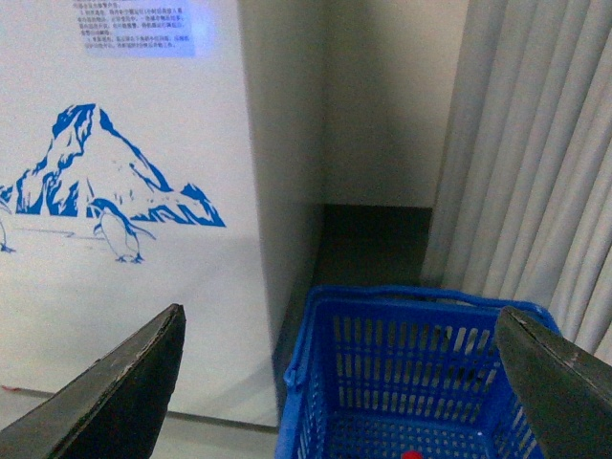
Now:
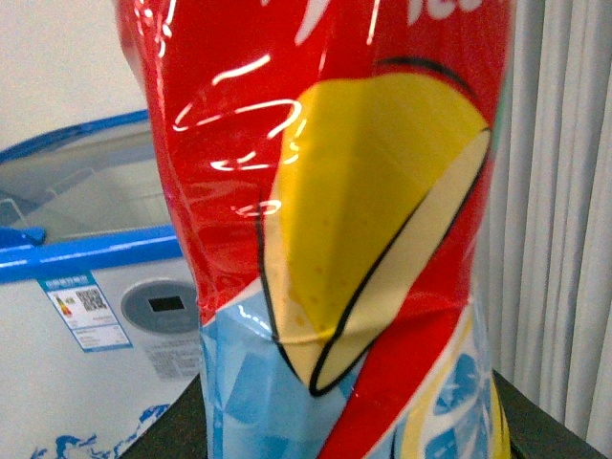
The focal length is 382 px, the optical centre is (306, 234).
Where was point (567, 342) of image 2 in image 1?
[594, 270]
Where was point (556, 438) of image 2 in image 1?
on the gripper
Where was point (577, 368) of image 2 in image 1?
[598, 298]
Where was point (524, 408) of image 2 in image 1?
on the gripper
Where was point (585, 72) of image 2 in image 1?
out of view
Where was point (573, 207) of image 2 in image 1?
out of view
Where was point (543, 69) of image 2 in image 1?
out of view
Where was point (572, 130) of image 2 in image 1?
out of view
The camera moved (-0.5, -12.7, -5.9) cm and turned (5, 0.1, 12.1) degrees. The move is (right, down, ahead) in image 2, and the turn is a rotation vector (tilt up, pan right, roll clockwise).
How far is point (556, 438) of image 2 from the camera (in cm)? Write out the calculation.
Match in image 1: it moves with the camera, so can't triangulate
Depth: about 6.0 cm
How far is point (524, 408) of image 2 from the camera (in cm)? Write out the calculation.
Match in image 1: it moves with the camera, so can't triangulate
Depth: about 6.6 cm
